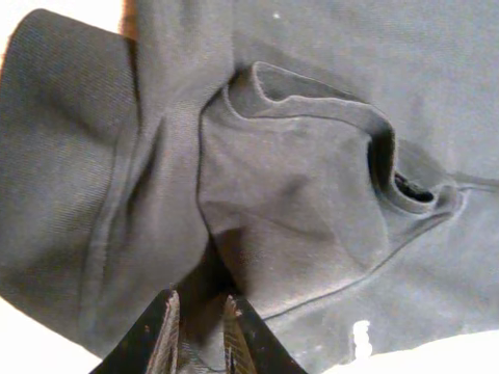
Q1. Could you work out how far sideways the hand has to go to line up with the clothes @ (307,156)?
A1. I'd say 2.2 inches right.

Q2. Along the gripper's own up/down axis, how far is the clothes @ (307,156) from the gripper's pointing line?
A2. Target offset 0.3 inches up.

Q3. From the fingertips, how far forward (along the gripper axis) is the clothes @ (307,156)?
A3. 3.9 inches.

